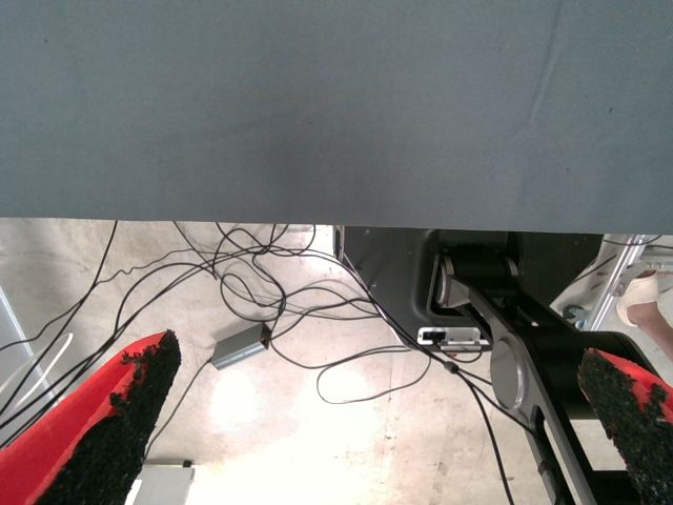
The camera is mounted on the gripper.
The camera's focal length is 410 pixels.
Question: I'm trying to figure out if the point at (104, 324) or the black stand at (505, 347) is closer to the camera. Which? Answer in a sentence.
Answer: Of the black stand at (505, 347) and the point at (104, 324), the one nearer the lens is the black stand at (505, 347).

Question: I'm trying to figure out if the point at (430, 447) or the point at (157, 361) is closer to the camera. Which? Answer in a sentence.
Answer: Of the point at (157, 361) and the point at (430, 447), the one nearer the lens is the point at (157, 361).

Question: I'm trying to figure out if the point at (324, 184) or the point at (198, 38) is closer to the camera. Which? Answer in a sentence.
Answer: Of the point at (198, 38) and the point at (324, 184), the one nearer the lens is the point at (198, 38).

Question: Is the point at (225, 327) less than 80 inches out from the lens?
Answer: Yes

